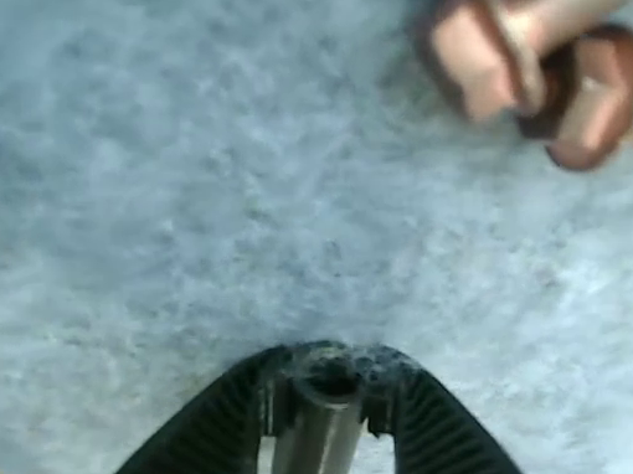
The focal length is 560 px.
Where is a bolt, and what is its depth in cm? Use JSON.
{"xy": [607, 102], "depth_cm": 7.1}
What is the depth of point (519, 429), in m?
0.145
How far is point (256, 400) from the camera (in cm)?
10.5
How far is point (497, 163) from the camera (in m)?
0.090
